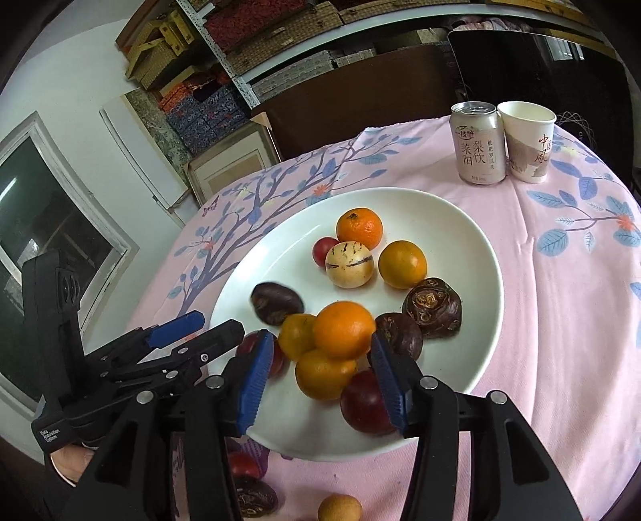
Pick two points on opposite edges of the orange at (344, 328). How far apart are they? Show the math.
Actual span ≈ 3.5 cm
Edge pixels: (344, 301), (344, 360)
Span in pixels = 360 − 301 = 59 px
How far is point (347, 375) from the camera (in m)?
0.142
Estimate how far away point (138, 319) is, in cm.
39.0
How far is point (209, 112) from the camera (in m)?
1.064
